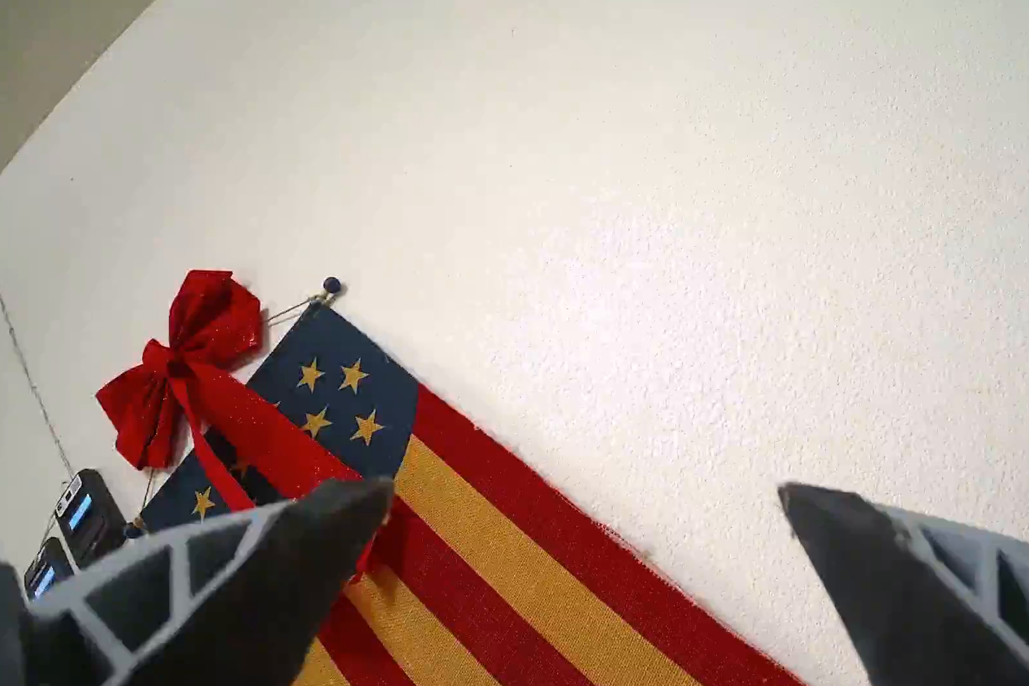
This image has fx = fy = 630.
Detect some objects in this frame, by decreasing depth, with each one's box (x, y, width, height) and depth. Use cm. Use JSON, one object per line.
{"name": "red bow", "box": [96, 270, 254, 240], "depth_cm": 76.7}
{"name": "black thermostat", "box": [55, 469, 71, 99], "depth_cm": 68.1}
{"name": "black thermostat", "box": [24, 537, 50, 64], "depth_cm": 67.8}

